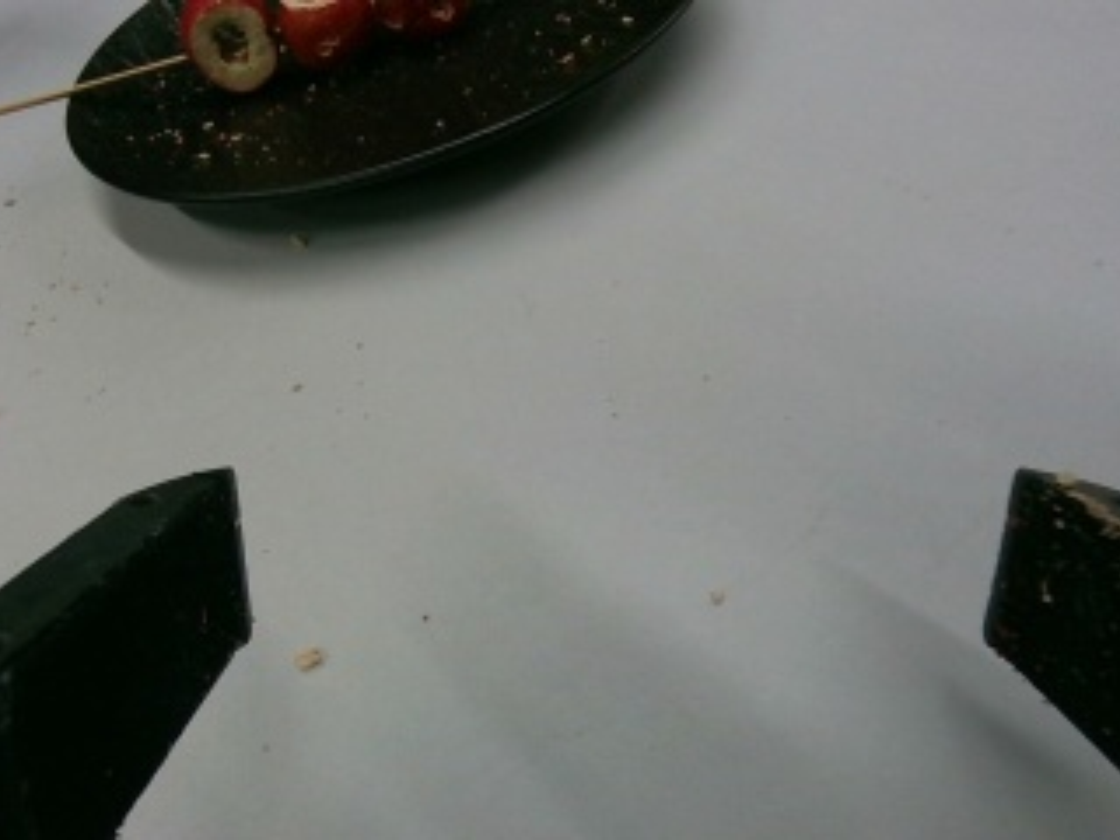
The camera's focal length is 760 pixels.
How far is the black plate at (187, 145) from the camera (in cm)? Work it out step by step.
Real size ≈ 15.7 cm
Opposite edges: (85, 165), (650, 43)
Size in pixels = √((650 - 85)² + (165 - 43)²) = 578 px
Distance = focal length · real size / size in pixels = 760 · 15.7 / 578 = 20.6 cm
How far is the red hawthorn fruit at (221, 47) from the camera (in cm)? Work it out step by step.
Real size ≈ 2.6 cm
Opposite edges: (187, 47), (274, 47)
Size in pixels = 274 - 187 = 87 px
Distance = focal length · real size / size in pixels = 760 · 2.6 / 87 = 22.7 cm
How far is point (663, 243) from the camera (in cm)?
17.4
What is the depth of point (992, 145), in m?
0.171
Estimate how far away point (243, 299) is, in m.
0.194
